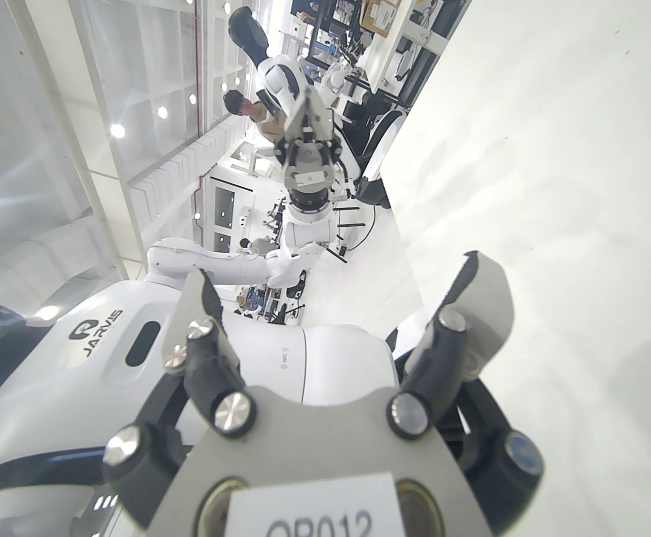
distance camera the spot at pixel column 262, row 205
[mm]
6025 millimeters
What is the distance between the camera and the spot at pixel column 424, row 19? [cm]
193.4 centimeters
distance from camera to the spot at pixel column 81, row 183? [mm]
4137 millimeters
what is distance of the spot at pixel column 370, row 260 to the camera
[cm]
218.1 centimeters
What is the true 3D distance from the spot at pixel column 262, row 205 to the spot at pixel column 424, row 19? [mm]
4843 millimeters
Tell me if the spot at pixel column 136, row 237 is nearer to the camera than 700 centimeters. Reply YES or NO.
YES
